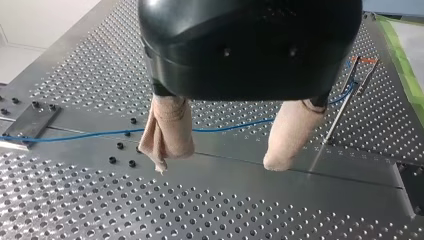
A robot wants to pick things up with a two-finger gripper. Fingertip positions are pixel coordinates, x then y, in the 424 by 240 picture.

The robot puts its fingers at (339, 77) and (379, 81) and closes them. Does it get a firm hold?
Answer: Yes

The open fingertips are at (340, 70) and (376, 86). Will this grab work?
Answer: Yes

